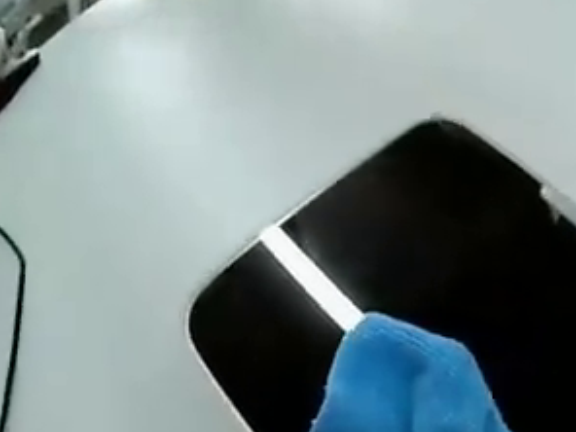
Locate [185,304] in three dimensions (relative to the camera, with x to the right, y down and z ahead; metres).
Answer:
(-0.046, 0.036, 0.173)

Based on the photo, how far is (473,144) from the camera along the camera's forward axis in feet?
0.584

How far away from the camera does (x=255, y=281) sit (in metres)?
0.169

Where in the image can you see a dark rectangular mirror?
(516, 333)

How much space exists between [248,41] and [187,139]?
0.329ft

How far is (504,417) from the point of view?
0.111 m

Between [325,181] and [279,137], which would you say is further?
[279,137]

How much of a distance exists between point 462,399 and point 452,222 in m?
0.080

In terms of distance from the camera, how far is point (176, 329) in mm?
173

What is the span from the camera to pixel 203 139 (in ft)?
0.777

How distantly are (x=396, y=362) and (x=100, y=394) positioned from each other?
0.141 metres

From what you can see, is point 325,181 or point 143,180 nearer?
point 325,181

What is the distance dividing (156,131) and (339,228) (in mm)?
152

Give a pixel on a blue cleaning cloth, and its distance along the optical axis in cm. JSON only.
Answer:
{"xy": [403, 401], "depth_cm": 10.4}

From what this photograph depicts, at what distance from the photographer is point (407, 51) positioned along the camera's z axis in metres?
0.240

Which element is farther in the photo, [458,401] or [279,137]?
[279,137]

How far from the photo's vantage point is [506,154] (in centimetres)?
17.1

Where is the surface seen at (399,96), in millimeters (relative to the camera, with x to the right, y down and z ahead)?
(58, -68, 216)

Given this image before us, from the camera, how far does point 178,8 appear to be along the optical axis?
37.9 centimetres
